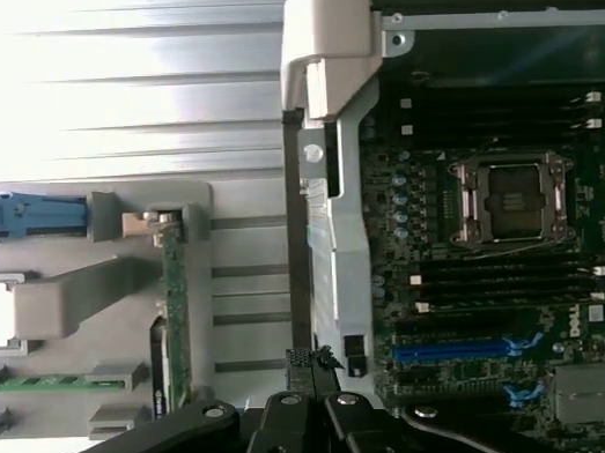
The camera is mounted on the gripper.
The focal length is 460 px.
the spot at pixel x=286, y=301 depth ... 37.9 cm.
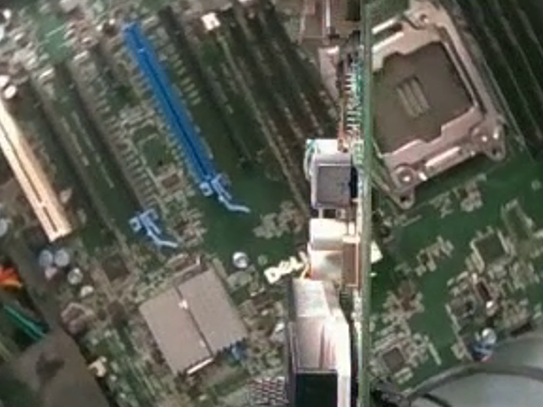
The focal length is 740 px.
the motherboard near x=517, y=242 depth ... 40.0 cm.
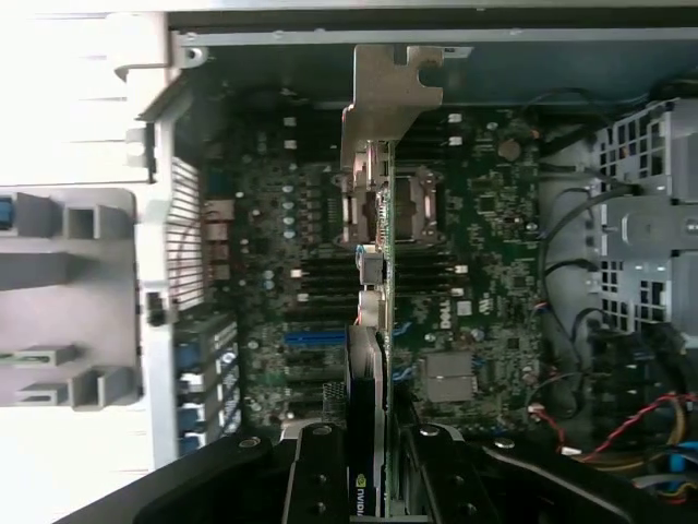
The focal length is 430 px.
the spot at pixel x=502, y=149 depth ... 39.4 cm.
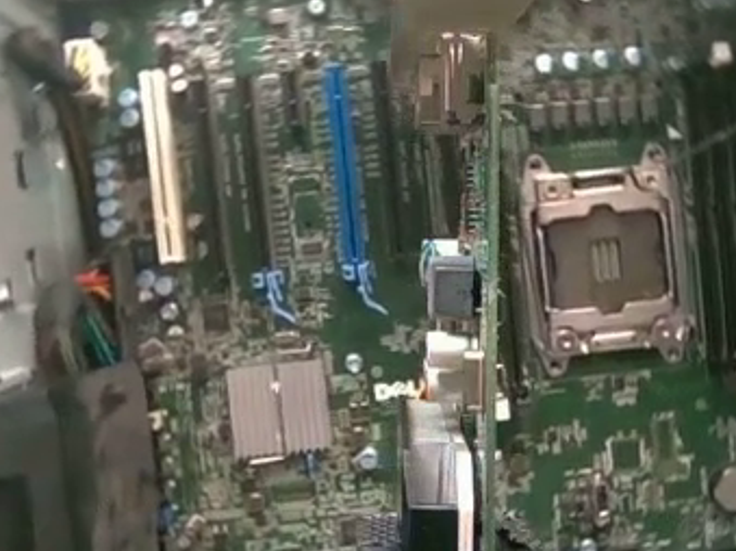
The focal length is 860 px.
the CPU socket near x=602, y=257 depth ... 39.3 cm.
